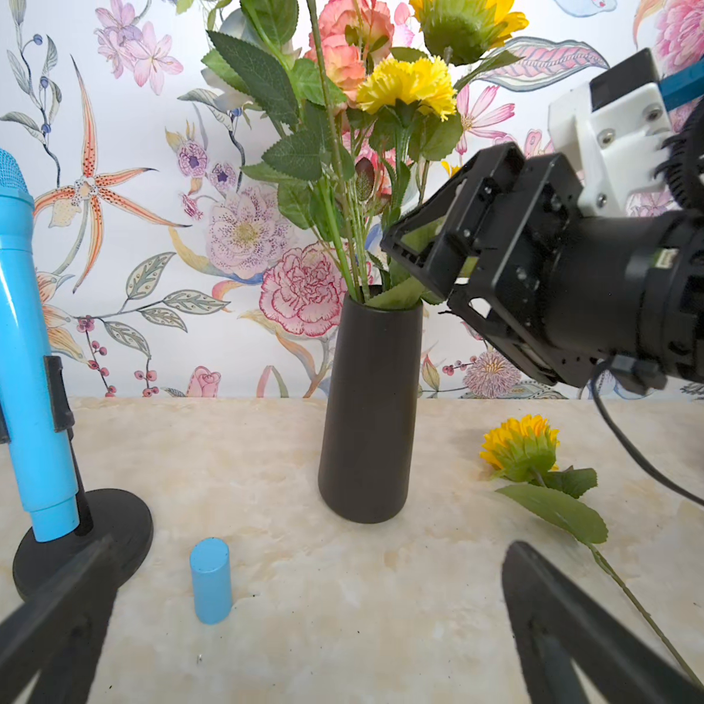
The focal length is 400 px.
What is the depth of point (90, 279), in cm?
53.4
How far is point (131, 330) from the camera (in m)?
0.56
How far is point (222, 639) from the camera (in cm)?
30.3
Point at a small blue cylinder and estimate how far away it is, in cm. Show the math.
Position in the image: (210, 579)
Endpoints: (208, 538), (214, 624)
Size in pixels = sqrt((214 - 208)^2 + (624 - 538)^2) = 86 px
Actual size: about 6.5 cm
Depth = focal length * actual size / size in pixels = 400 * 6.5 / 86 = 30.2 cm
